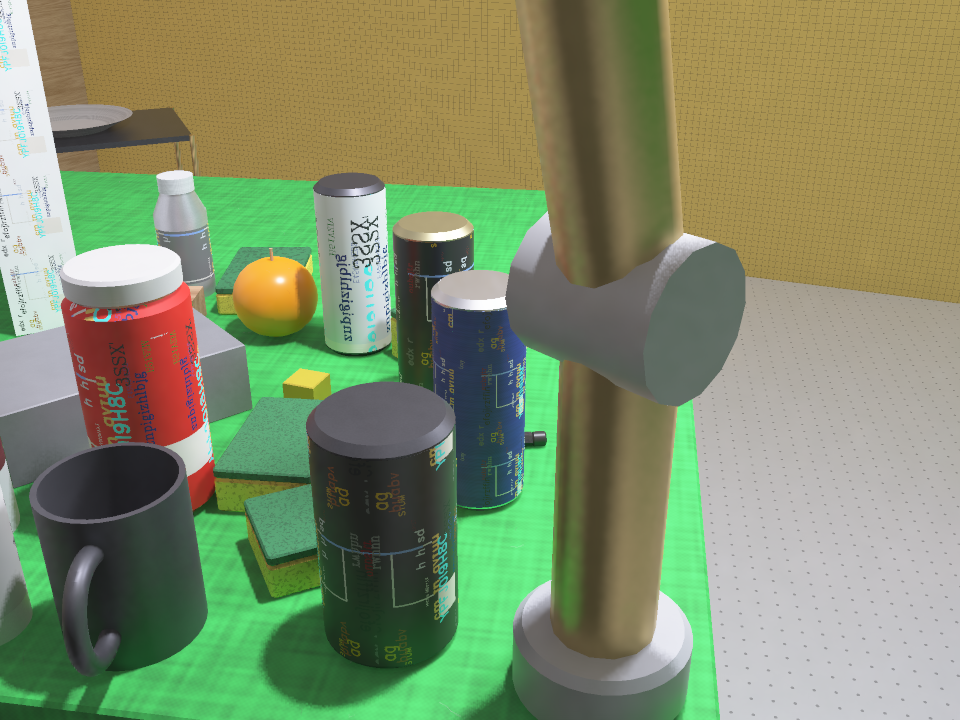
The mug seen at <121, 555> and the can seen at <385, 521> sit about 12.0 centimetres from each other.
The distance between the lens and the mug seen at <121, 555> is 43.1 centimetres.
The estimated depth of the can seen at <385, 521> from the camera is 41.7 centimetres.
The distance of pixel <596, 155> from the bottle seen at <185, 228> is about 60.4 centimetres.
